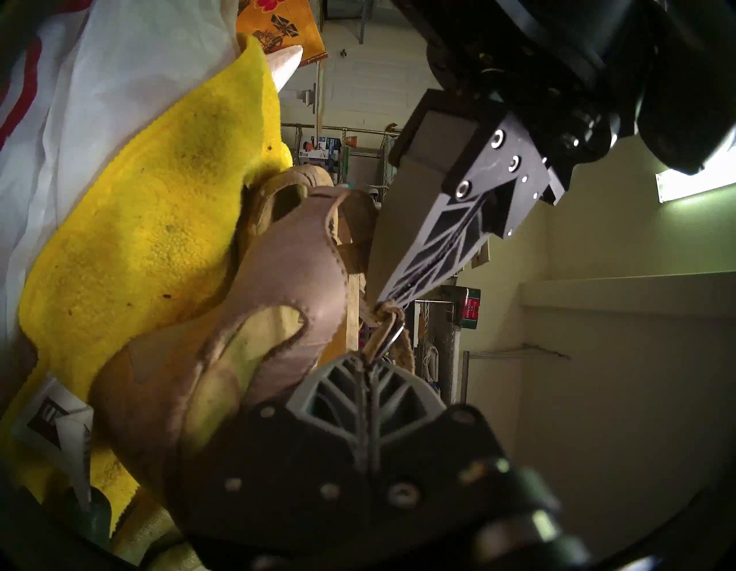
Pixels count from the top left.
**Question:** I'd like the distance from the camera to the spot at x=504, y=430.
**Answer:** 258cm

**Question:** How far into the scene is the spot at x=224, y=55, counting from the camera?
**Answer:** 11cm

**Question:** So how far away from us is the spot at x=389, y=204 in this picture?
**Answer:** 11cm

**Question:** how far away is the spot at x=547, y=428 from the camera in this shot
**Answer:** 230cm

